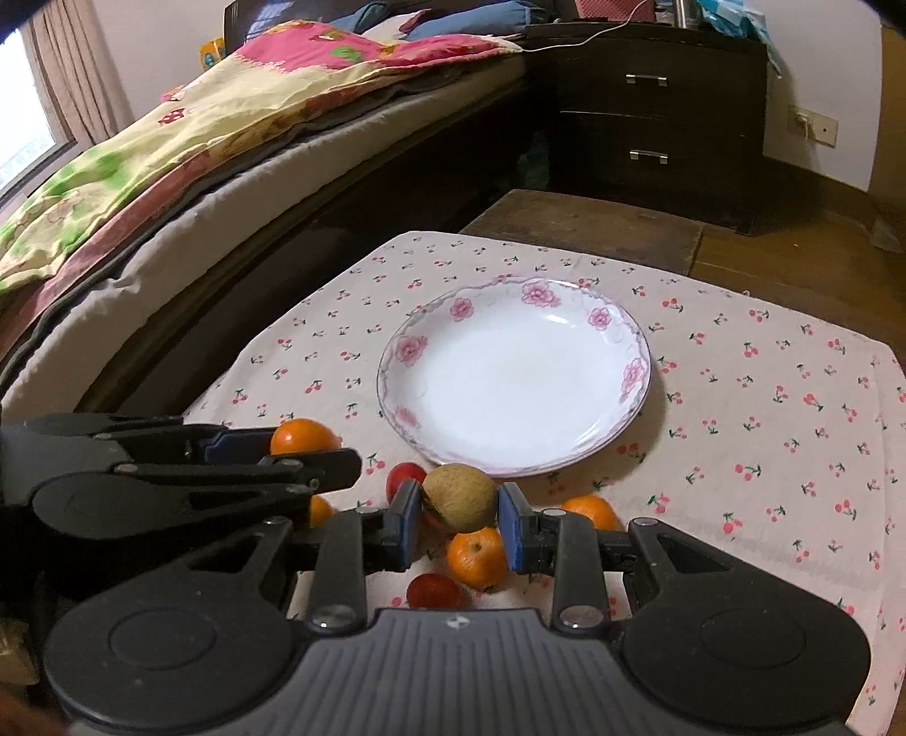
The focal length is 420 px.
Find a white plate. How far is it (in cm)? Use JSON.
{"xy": [511, 376], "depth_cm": 30.2}
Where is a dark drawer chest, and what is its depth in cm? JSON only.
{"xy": [652, 113], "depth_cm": 72.1}
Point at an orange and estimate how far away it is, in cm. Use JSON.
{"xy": [476, 558], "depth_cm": 20.4}
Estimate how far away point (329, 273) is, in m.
0.498
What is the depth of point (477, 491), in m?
0.137
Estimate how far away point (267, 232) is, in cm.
41.8
